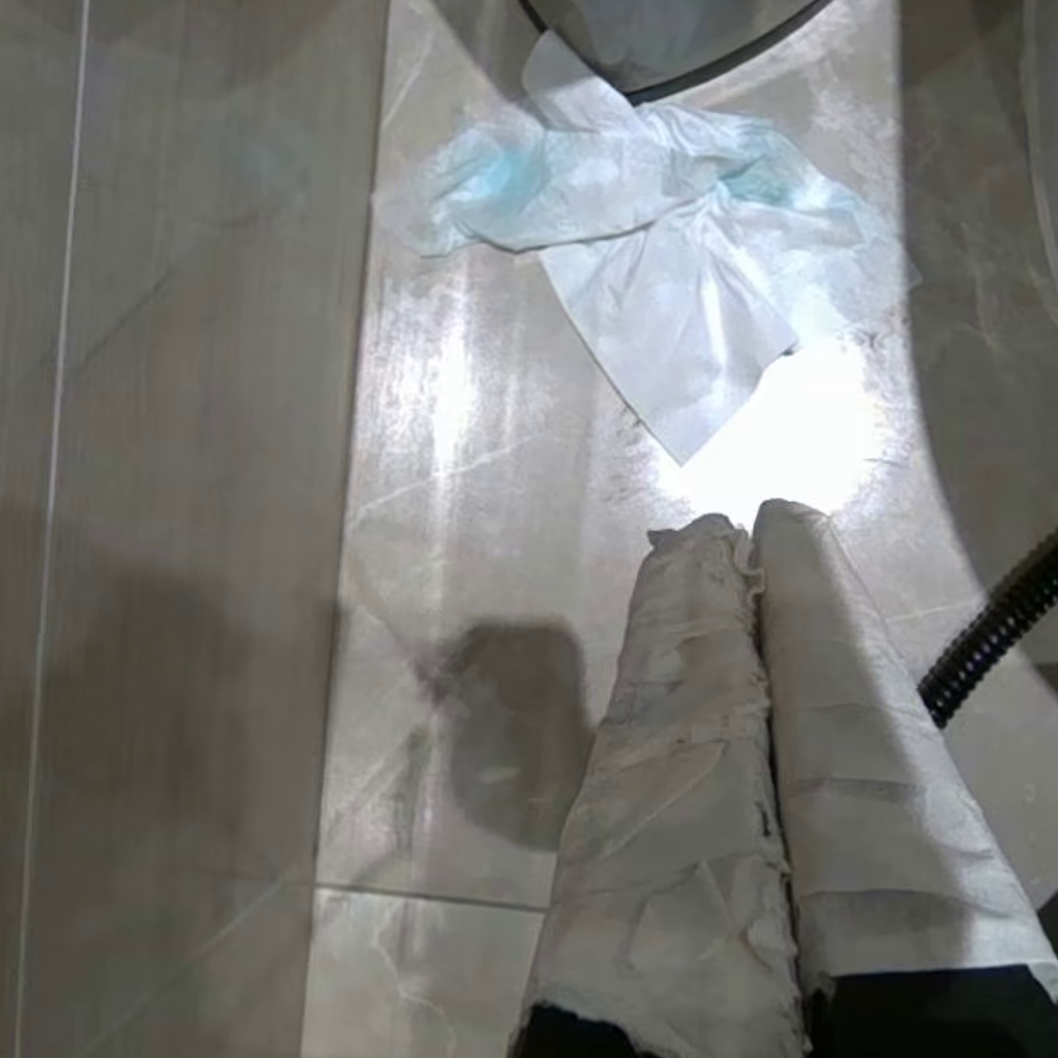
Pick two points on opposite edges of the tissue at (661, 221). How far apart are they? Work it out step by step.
True size ≈ 14.1 cm
Opposite edges: (577, 328), (745, 116)
Apparent size = √((745 − 577)² + (328 − 116)²) = 270 px
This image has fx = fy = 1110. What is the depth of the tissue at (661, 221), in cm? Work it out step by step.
Depth = focal length × true size ÷ apparent size = 1110 × 14.1 ÷ 270 = 58.0 cm
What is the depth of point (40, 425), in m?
0.316
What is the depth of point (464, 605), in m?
0.594
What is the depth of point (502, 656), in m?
0.594
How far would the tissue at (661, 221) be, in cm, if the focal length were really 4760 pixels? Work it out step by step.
Depth = focal length × true size ÷ apparent size = 4760 × 14.1 ÷ 270 = 248.6 cm
